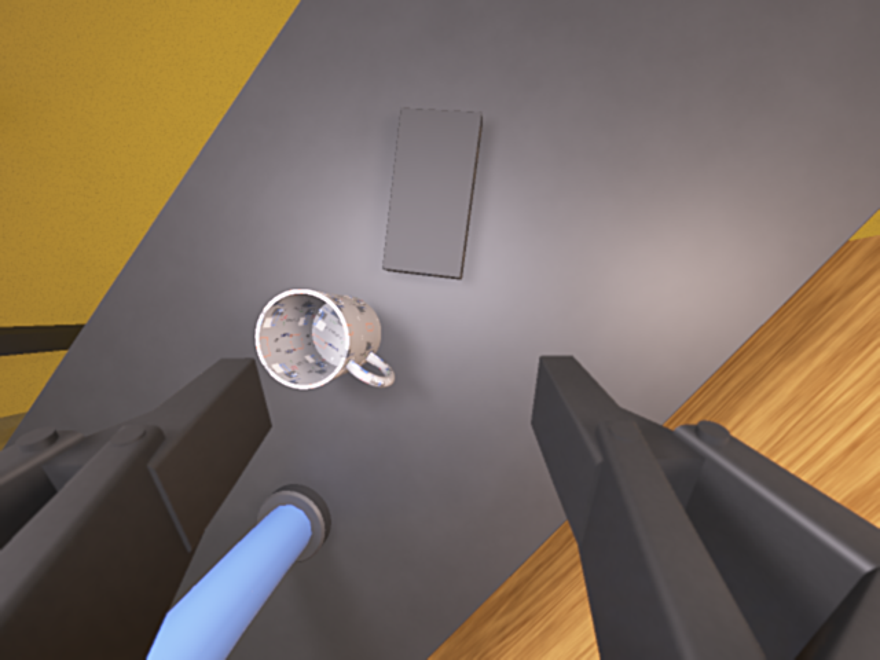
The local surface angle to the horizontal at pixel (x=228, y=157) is 0 deg.
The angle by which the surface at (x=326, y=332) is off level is 0 deg.
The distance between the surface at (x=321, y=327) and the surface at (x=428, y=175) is 0.213 m.
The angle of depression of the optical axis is 81 deg.
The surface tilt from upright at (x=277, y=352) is 1 deg.
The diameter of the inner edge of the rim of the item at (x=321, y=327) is 0.085 m.
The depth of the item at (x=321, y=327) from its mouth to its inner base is 0.097 m.
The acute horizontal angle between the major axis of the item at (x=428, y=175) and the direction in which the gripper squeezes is 82 deg.
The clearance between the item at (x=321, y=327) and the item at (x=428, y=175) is 0.045 m.
